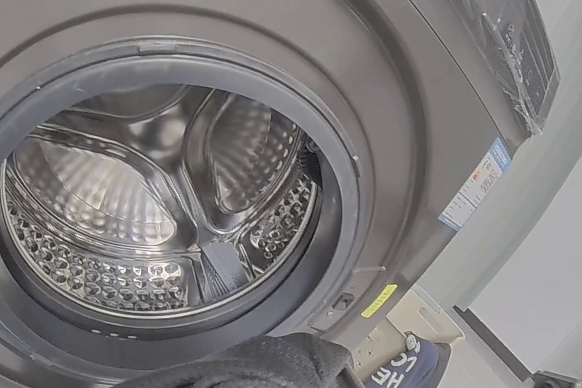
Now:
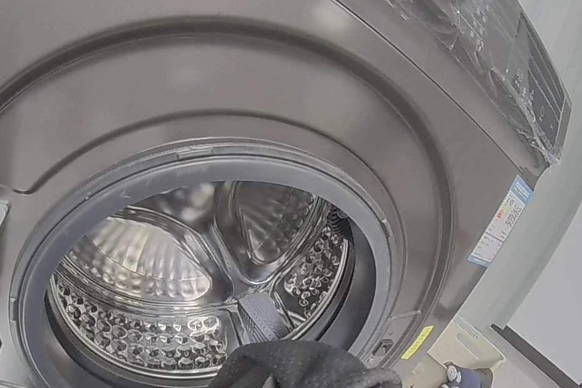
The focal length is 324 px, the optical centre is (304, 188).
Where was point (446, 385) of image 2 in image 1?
[405, 354]
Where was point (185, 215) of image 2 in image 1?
[154, 154]
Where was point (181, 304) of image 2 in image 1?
[143, 249]
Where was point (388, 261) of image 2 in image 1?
[355, 204]
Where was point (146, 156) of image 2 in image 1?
[105, 46]
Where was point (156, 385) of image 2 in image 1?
[108, 322]
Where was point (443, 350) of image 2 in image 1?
[404, 320]
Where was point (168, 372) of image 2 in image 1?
[122, 311]
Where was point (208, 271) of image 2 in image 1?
[173, 215]
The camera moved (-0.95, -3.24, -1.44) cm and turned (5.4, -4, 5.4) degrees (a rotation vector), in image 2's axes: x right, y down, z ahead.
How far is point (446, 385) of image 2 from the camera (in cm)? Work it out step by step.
Match in image 1: (405, 354)
Lens distortion: too large to triangulate
Depth ≈ 58.6 cm
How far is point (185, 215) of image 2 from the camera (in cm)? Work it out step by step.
Match in image 1: (154, 154)
Lens distortion: too large to triangulate
Depth ≈ 51.2 cm
